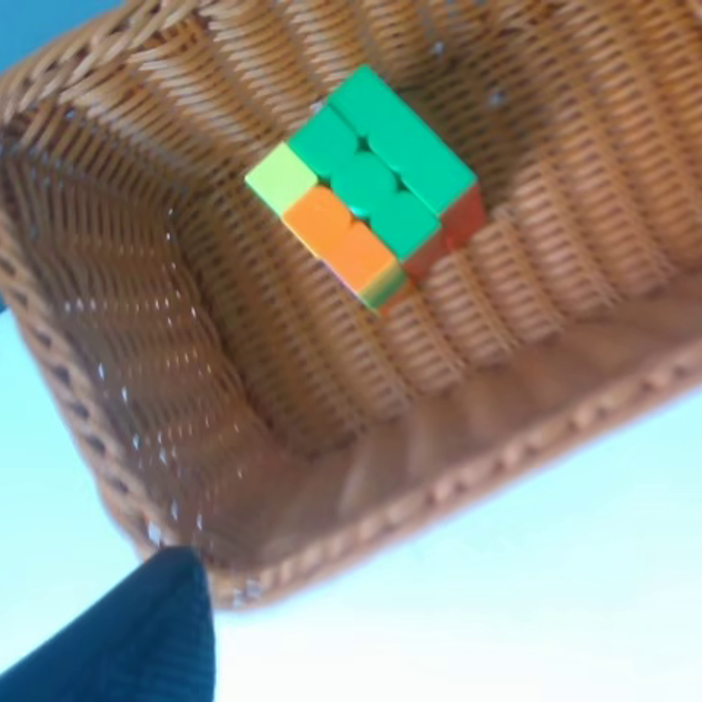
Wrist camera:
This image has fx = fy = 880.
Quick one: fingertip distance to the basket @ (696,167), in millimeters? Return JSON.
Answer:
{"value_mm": 267}
